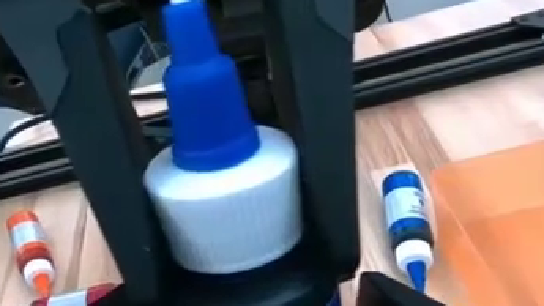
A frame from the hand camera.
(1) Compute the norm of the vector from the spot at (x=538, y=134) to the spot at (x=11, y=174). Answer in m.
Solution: around 0.603 metres
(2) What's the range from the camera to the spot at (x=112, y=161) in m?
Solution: around 0.081 metres
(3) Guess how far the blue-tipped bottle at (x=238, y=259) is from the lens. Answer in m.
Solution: around 0.082 metres
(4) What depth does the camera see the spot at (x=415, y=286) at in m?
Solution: around 0.412 metres
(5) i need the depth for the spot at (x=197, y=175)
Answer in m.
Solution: around 0.082 metres
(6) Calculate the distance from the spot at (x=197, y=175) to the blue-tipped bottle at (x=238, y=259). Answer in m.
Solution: around 0.015 metres
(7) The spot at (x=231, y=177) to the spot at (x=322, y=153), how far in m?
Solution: around 0.015 metres
